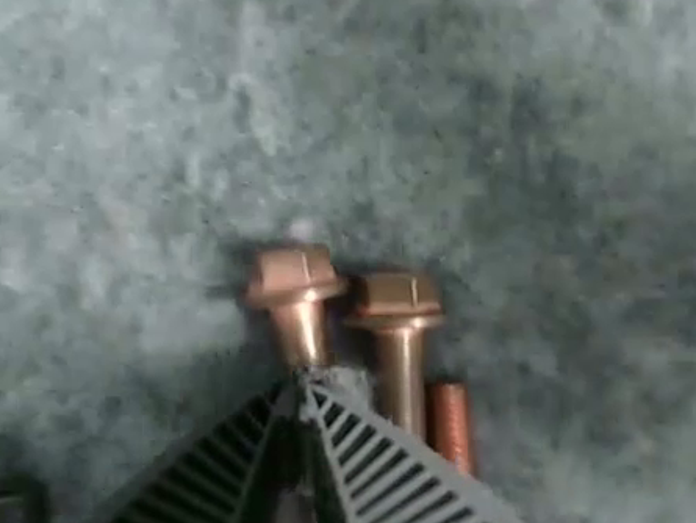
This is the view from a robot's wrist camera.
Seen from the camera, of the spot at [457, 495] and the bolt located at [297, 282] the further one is the bolt located at [297, 282].
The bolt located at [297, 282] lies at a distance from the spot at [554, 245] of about 2 inches.
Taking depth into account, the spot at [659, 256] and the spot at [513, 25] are 2 inches apart.
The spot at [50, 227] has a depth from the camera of 5 inches.
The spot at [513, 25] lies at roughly 5 inches from the camera.
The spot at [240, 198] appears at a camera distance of 5 inches.
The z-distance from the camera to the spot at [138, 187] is 5 inches.
